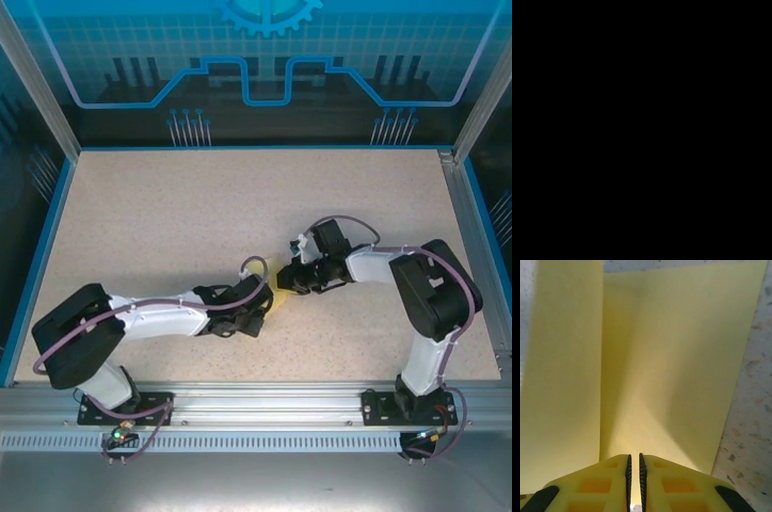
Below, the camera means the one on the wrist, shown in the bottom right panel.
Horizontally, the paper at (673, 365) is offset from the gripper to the right.
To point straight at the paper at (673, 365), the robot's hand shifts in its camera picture up.
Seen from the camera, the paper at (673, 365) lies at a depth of nine centimetres.
